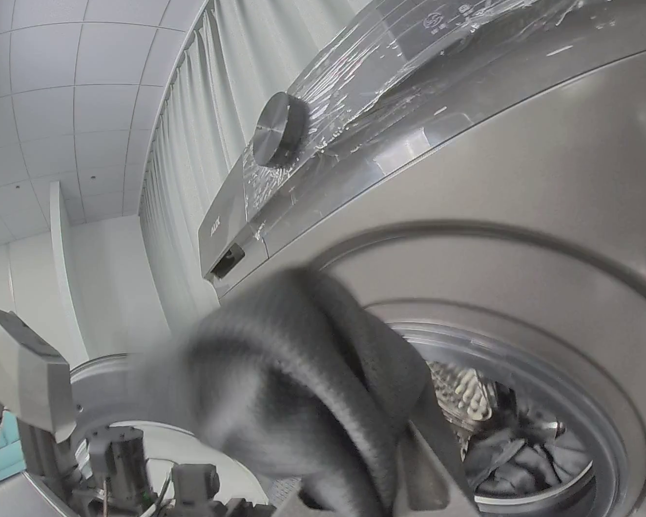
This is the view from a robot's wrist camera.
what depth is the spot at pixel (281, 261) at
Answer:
0.237 m
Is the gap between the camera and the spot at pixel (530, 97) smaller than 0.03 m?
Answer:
no
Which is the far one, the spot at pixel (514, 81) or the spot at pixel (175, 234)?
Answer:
the spot at pixel (175, 234)
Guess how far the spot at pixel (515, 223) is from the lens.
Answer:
0.097 m
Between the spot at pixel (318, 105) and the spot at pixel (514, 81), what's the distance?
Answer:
0.122 m
